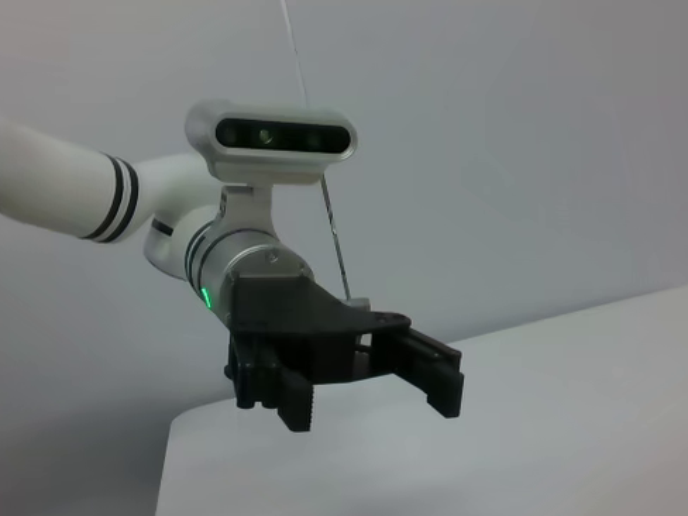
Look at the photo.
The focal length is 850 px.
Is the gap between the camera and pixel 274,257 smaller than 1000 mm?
Yep.

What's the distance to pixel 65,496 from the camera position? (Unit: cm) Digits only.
89.9

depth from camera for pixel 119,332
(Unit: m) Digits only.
0.870

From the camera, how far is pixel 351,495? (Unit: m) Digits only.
0.622

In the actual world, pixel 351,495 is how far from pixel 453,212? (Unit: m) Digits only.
0.363

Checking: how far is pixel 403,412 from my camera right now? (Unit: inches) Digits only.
29.5

